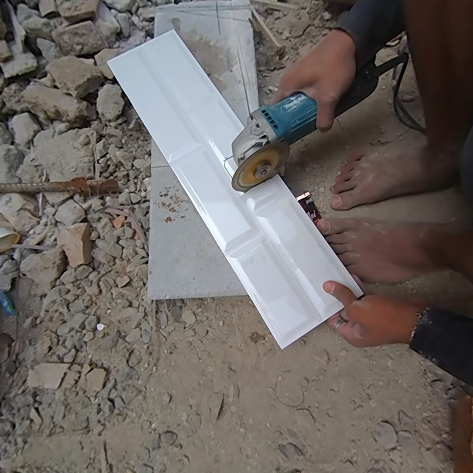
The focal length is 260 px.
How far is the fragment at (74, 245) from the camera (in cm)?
49.1
